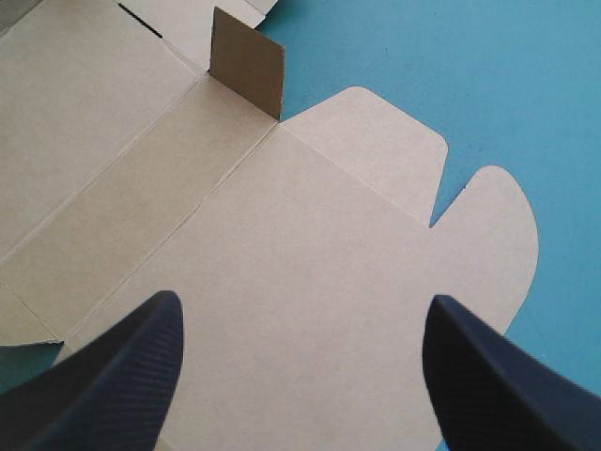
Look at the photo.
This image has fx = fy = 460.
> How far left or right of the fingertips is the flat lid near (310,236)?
right: 0.3 in
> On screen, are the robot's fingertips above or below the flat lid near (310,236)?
below
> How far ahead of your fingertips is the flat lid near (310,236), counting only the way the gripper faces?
11.5 in
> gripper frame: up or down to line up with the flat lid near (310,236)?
down
